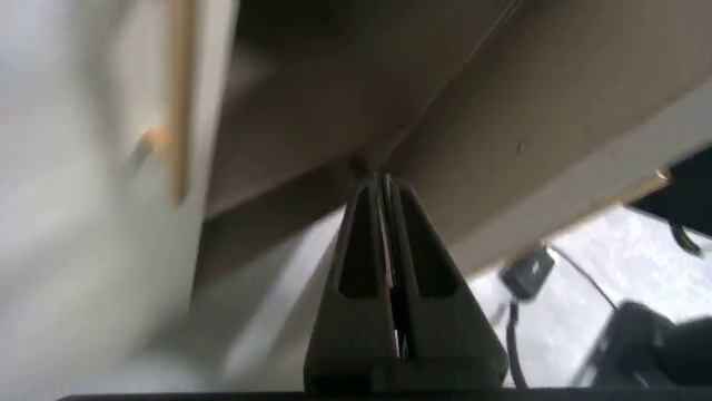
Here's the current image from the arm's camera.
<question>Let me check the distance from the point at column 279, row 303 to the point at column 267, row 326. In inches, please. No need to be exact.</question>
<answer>2in</answer>
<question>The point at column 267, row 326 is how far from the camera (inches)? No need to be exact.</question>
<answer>29in</answer>
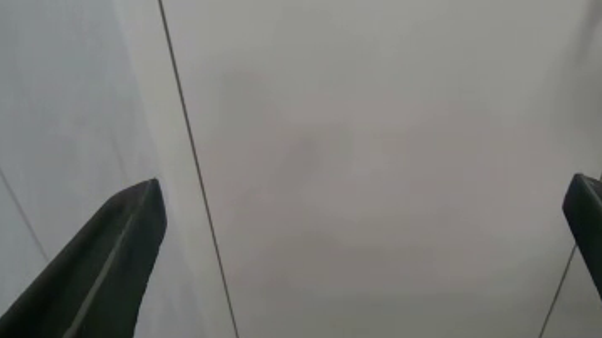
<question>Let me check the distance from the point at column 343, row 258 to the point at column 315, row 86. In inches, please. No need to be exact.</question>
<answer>9in</answer>
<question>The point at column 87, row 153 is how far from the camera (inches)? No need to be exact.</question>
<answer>15in</answer>
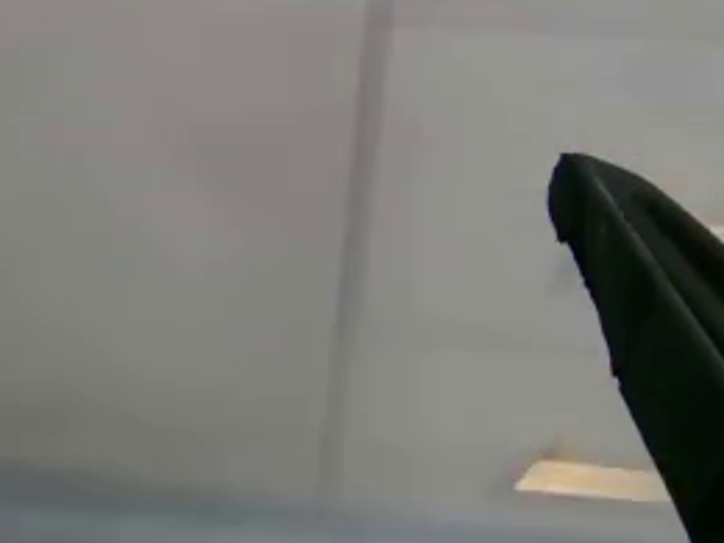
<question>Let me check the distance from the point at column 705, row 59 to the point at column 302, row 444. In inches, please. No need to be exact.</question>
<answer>14in</answer>
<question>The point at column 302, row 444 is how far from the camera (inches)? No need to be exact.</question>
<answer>26in</answer>
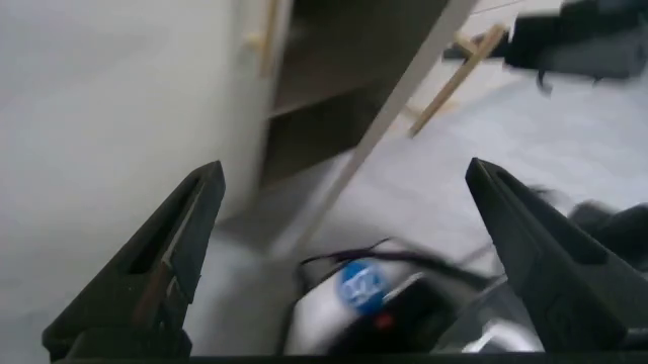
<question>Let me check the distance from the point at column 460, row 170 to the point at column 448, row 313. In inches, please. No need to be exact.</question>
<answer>26in</answer>
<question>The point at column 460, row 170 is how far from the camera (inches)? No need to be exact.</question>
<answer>45in</answer>
